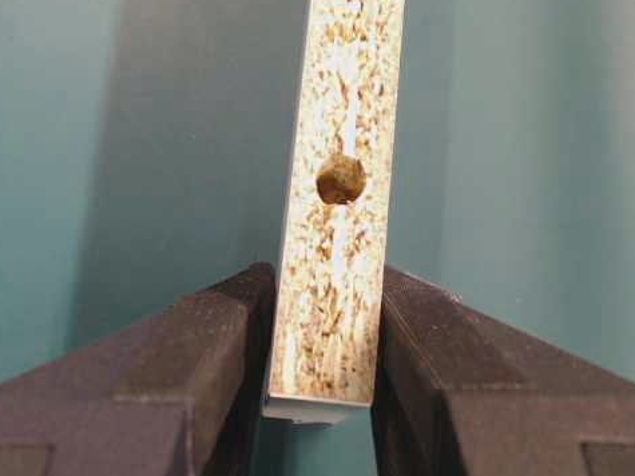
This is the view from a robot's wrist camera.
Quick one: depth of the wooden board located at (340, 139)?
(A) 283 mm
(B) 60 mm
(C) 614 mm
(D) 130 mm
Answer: (D) 130 mm
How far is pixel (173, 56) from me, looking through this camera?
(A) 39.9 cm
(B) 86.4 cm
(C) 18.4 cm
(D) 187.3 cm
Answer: (C) 18.4 cm
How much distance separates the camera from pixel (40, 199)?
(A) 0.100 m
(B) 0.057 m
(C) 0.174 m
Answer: (C) 0.174 m
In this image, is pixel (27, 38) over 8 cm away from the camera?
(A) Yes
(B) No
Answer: (A) Yes
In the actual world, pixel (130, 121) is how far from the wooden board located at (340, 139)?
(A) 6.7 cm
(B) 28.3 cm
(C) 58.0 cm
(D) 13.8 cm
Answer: (A) 6.7 cm
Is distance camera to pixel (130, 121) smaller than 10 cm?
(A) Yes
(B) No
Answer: (B) No
